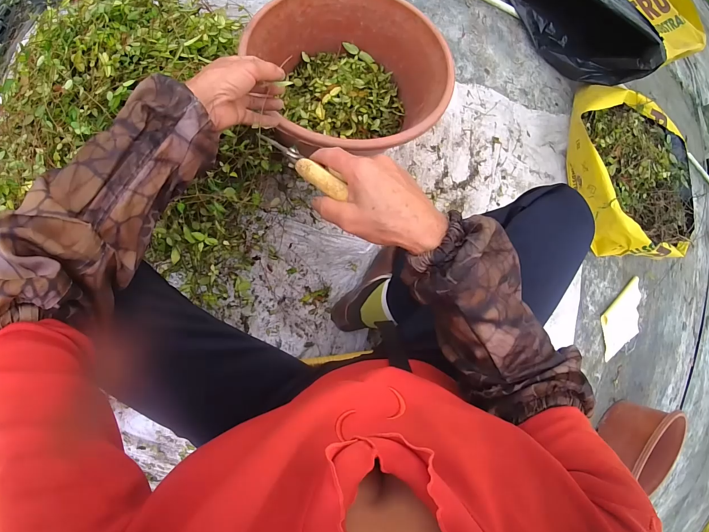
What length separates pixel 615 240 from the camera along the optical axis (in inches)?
26.48

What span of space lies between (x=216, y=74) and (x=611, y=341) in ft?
3.507

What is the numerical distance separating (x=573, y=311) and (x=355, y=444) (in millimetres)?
808

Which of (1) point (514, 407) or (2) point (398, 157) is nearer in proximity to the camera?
(1) point (514, 407)

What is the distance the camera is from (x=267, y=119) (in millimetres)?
353

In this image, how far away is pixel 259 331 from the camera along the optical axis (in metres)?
0.651

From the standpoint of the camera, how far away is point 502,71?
746 millimetres

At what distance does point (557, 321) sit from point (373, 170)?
2.317 feet

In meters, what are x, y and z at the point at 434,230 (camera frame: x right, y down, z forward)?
(0.066, -0.029, 0.279)

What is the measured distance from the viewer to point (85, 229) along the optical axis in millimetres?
160

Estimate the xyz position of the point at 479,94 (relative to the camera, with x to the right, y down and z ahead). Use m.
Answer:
(0.307, -0.405, 0.719)

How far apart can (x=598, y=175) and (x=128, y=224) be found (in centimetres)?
82.1

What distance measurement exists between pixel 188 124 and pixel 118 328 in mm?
215

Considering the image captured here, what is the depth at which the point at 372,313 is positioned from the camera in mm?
542

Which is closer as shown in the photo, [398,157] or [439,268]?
[439,268]

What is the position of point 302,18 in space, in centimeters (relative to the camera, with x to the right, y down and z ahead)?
(-7.2, -40.0, 45.2)

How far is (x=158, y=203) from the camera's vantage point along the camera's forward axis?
0.241 meters

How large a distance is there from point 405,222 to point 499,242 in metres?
0.106

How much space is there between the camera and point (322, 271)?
658 millimetres

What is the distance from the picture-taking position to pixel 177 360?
12.49 inches

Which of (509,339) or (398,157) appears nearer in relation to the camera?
(509,339)
